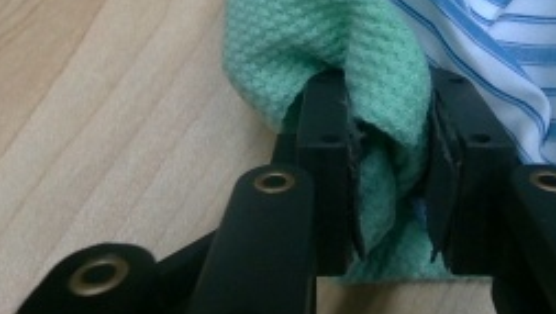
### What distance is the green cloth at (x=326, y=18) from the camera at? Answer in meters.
Approximately 0.085m.

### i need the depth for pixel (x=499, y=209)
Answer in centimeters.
Approximately 6.8cm.

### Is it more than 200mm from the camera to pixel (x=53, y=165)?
No.

